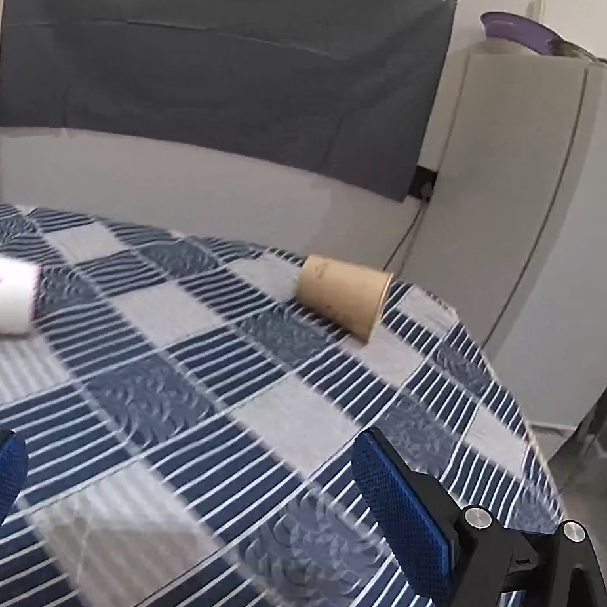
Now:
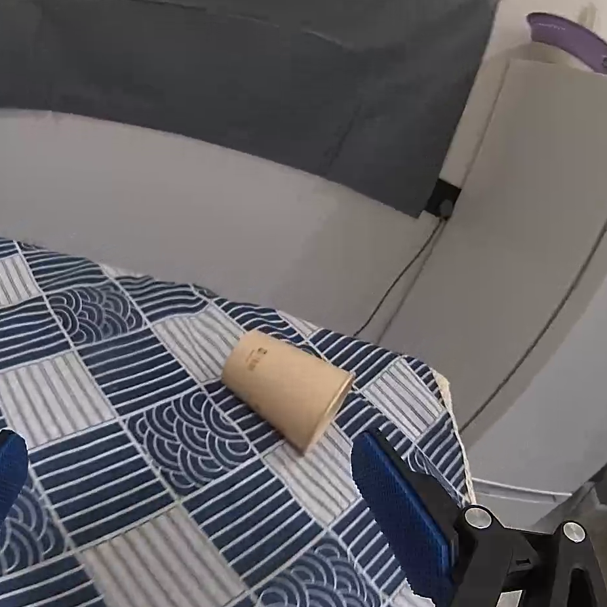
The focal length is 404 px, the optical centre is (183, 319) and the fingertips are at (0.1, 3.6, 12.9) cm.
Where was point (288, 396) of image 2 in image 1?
[352, 294]
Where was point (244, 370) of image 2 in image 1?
[315, 280]
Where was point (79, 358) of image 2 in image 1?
[179, 287]
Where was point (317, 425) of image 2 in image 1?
[374, 317]
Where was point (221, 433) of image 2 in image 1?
[304, 330]
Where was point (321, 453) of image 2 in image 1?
[378, 343]
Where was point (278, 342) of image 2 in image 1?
[334, 260]
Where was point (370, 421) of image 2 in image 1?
[404, 323]
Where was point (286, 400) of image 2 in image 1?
[351, 297]
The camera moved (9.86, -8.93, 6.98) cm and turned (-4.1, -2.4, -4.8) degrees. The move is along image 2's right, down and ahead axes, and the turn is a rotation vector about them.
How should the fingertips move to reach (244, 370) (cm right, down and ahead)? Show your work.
In image 1: (315, 280)
Lens distortion: small
Without the rotation = (315, 280) rotated by (4.1, 2.4, 4.8) degrees = (339, 262)
Parallax in y = 262 − 370 = -108 px
Pixels from centre = 262 − 319 = -57 px
Depth = (focal length × move down − pixels from centre × move ahead) / parallax = (404 × (-8.93) − (-57) × 6.98) / (-108) = (-3607.72 − (-397.86)) / (-108) = -3209.86 / (-108) = 29.7 cm
Right of the camera = (x − centre x) × depth / focal length = (244 − 183) × 29.7 / 404 = 4.5 cm
Down from the camera = (y − centre y) × depth / focal length = (370 − 319) × 29.7 / 404 = 3.7 cm
Offset = (right, down, depth) − fingertips = (4.5, 3.7, 29.7) − (0.1, 3.6, 12.9) = (4.4, 0.1, 16.8) cm
Between the fingers? no
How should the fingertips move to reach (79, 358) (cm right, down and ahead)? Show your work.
In image 1: (179, 287)
Lens distortion: small
Without the rotation = (179, 287) rotated by (4.1, 2.4, 4.8) degrees = (200, 258)
Parallax in x = 200 − 79 = 121 px
Pixels from centre = 200 − 183 = 17 px
Depth = (focal length × move right − pixels from centre × move ahead) / parallax = (404 × 9.86 − 17 × 6.98) / 121 = (3983.44 − 118.66) / 121 = 3864.78 / 121 = 31.9 cm
Right of the camera ≈ -8.4 cm
Down from the camera ≈ 3.2 cm
Offset = (right, down, depth) − fingertips = (-8.4, 3.2, 31.9) − (0.1, 3.6, 12.9) = (-8.5, -0.4, 19.0) cm
Between the fingers? no
